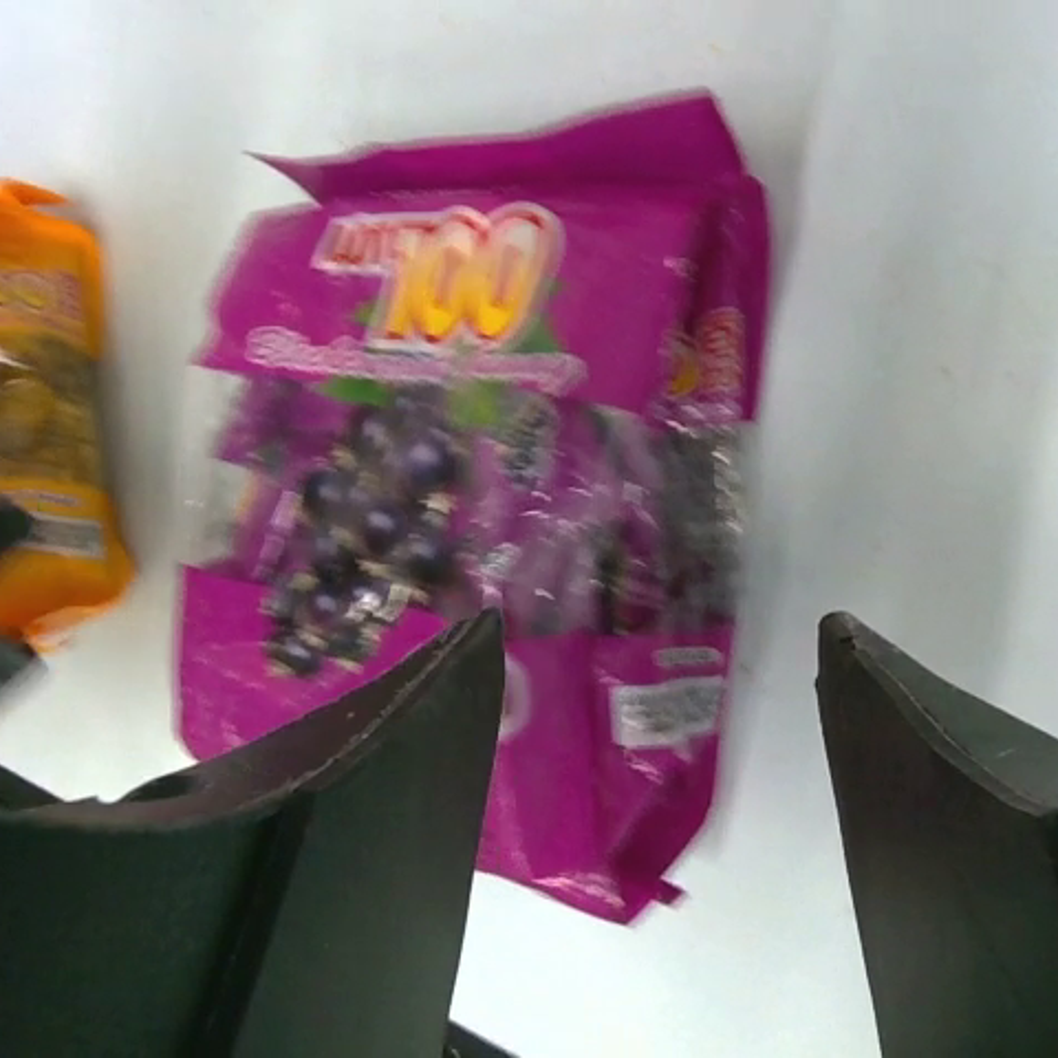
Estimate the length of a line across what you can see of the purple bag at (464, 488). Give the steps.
Real size ≈ 13.7 cm
Opposite edges: (216, 462), (740, 517)
Size in pixels = √((740 - 216)² + (517 - 462)²) = 527 px
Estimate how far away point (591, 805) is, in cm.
18.1
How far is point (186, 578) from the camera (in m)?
0.223
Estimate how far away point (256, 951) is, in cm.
6.1
